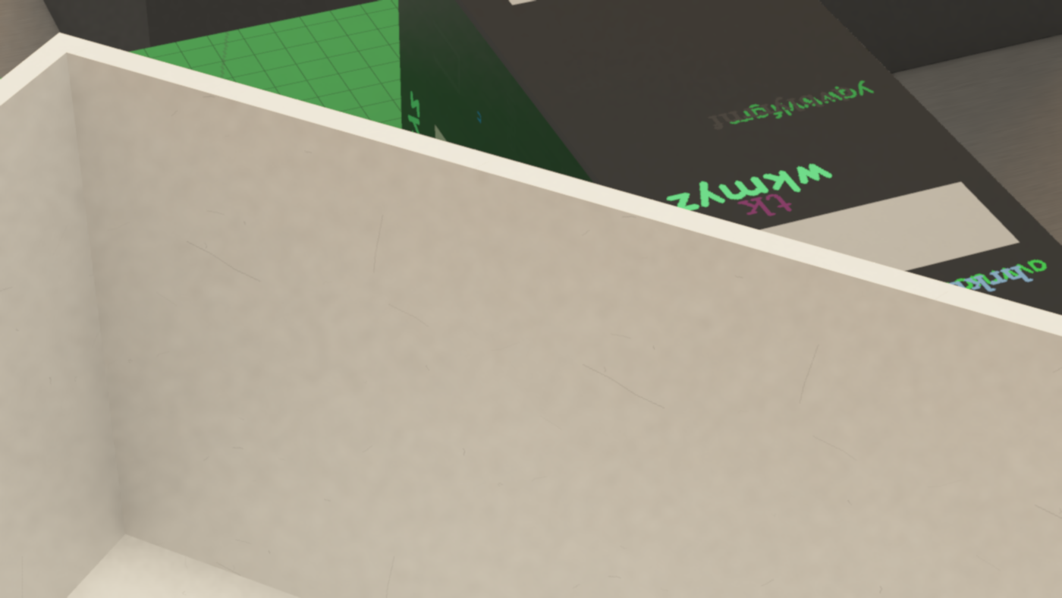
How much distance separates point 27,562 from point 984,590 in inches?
7.34

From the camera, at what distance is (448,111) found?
58.0 centimetres

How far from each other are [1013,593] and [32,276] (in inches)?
7.29

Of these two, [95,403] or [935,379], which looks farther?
[95,403]

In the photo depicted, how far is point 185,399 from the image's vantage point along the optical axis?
48.0 cm

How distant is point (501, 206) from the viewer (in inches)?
16.35

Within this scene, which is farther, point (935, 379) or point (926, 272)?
point (926, 272)

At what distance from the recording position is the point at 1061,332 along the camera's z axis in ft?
1.243

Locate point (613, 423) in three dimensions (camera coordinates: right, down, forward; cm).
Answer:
(1.4, 2.2, 43.1)

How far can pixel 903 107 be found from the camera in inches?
20.52

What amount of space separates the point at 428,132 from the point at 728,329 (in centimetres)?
20.6

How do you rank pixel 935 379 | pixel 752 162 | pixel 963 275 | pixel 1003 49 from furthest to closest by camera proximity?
pixel 1003 49 → pixel 752 162 → pixel 963 275 → pixel 935 379

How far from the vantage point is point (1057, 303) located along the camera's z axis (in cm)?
46.6

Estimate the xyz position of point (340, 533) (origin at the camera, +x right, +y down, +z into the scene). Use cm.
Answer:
(-3.7, 4.6, 48.1)

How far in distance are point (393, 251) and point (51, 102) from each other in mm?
68

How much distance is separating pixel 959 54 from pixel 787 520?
160.9 cm

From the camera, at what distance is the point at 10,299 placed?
17.64 inches

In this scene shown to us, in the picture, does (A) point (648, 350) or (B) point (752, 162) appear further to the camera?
(B) point (752, 162)

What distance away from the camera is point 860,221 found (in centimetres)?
48.8

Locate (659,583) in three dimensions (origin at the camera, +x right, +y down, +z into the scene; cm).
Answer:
(2.3, 5.2, 44.9)

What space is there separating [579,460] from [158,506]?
106 millimetres

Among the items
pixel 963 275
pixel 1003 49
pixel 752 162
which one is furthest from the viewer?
pixel 1003 49

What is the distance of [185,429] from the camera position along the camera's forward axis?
485mm
